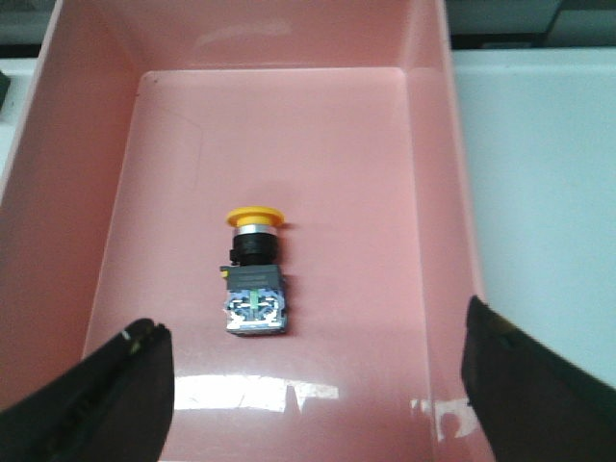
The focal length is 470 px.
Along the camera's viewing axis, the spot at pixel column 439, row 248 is 10.6 inches out.
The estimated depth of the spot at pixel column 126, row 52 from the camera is 14.4 inches.
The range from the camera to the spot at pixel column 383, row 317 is 11.8 inches.
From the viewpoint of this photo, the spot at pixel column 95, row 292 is 12.6 inches away.
